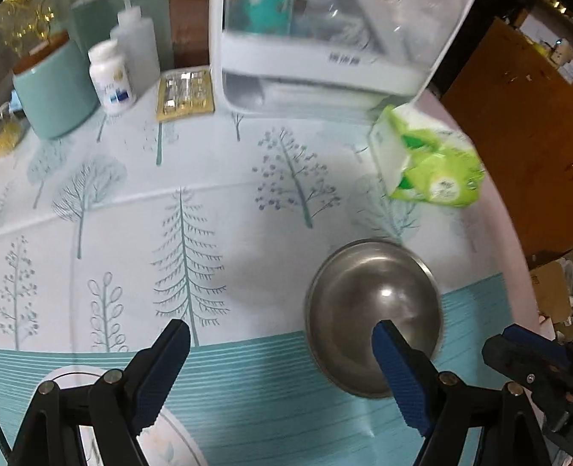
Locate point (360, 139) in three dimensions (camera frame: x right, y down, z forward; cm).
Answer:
(9.3, -11.9, 30.7)

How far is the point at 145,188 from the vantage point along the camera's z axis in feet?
0.757

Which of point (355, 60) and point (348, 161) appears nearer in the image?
point (355, 60)

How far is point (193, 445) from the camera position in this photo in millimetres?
144

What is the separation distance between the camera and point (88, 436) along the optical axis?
122mm

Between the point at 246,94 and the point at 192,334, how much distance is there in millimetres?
251

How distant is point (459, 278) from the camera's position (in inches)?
9.78

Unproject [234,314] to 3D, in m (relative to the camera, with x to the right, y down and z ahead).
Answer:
(-0.041, 0.064, 0.197)

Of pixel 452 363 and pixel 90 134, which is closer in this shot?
pixel 452 363

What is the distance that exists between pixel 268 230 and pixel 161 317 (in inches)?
4.70

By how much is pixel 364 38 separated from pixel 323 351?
0.906 feet

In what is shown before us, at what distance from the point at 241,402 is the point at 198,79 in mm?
387

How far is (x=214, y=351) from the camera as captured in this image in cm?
18.2

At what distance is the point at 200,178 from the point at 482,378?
380mm

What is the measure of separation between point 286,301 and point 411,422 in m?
0.153

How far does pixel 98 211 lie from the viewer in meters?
0.212

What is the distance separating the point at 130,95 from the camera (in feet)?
0.864

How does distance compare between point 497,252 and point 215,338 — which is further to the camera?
point 497,252

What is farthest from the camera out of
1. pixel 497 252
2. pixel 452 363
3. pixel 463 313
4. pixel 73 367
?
pixel 497 252

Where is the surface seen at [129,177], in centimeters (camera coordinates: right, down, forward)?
(-16.2, -6.1, 23.4)

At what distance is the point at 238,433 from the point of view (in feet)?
0.512

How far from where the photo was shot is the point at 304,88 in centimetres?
25.5

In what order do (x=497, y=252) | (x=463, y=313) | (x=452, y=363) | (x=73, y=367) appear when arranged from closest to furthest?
(x=73, y=367), (x=452, y=363), (x=463, y=313), (x=497, y=252)
